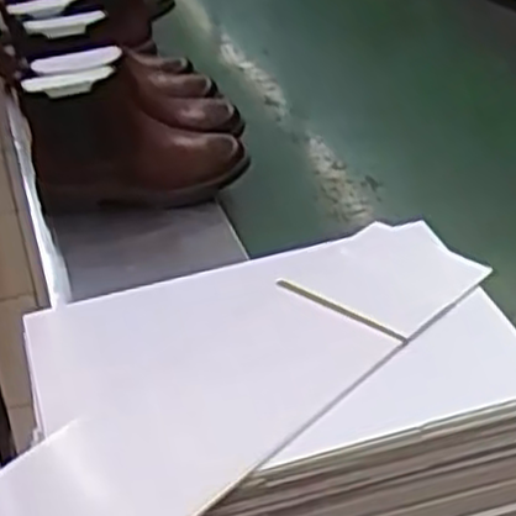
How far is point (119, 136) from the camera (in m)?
1.18
